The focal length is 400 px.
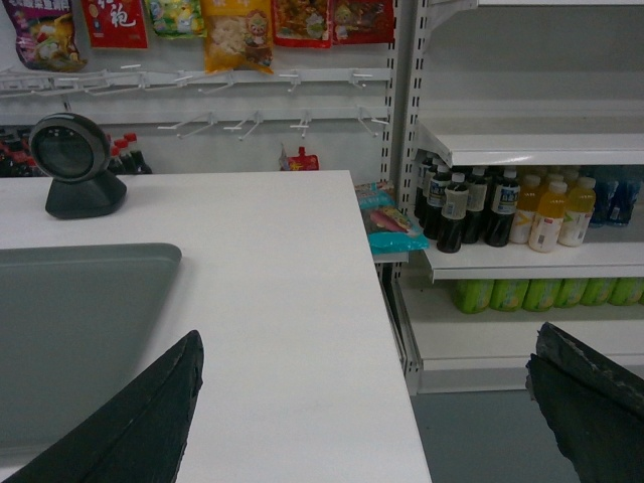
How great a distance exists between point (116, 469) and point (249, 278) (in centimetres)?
37.8

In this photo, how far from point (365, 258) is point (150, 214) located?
1.048ft

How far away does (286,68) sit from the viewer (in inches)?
42.12

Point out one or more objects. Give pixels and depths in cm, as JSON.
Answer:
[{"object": "red packet", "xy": [114, 22], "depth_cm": 96.7}]

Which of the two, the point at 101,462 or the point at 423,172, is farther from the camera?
the point at 423,172

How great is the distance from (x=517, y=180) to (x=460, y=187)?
0.176m

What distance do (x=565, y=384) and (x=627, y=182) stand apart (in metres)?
1.345

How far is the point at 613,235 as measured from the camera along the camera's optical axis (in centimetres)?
115.4

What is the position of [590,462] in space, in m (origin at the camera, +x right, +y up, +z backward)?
(0.053, -0.043, -0.081)

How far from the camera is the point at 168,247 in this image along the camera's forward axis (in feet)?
1.501

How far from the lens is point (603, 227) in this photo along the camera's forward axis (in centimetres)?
119.9

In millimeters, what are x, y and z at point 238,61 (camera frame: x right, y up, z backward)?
(-227, 475, -1022)

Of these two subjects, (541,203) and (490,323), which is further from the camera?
(490,323)

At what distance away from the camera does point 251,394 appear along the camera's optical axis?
0.305m

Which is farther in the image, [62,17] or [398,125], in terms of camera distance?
[398,125]

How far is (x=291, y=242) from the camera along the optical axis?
50.9 centimetres

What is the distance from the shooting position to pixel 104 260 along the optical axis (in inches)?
17.96

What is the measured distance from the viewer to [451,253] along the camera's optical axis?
1.070 metres
